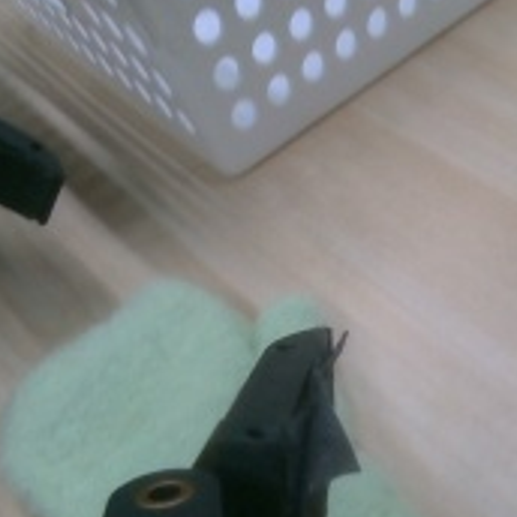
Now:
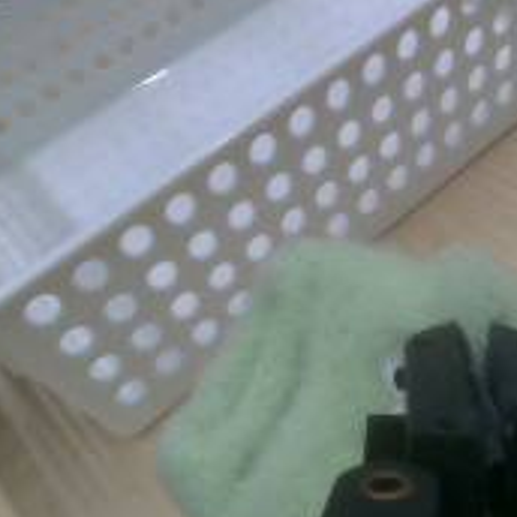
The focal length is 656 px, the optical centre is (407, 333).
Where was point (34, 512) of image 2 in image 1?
[142, 240]
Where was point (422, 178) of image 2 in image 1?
out of view
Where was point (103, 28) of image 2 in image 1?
out of view
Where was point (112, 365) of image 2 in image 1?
[235, 73]
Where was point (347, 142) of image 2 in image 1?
out of view
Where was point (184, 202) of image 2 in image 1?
out of view
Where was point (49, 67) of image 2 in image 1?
out of view
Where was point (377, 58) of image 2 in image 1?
out of view
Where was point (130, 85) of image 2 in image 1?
out of view
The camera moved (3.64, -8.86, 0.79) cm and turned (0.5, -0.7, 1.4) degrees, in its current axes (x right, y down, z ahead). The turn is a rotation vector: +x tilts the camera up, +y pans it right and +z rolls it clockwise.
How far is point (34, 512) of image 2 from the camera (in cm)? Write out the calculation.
In image 1: (142, 240)
Lens distortion: small
Corrected for the turn = (142, 240) rotated by (-0.5, 0.7, -1.4) degrees = (149, 253)
Disparity in y = 253 − 512 = -259 px
Pixels from centre = 253 − 333 = -80 px
Depth = (focal length × move down − pixels from centre × move ahead) ÷ disparity = (656 × (-8.86) − (-80) × 0.79) ÷ (-259) = (-5812.16 − (-63.2)) ÷ (-259) = -5748.96 ÷ (-259) = 22.2 cm
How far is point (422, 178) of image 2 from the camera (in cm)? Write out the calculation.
In image 1: out of view, so can't triangulate
Depth by eye ≈ 25.4 cm
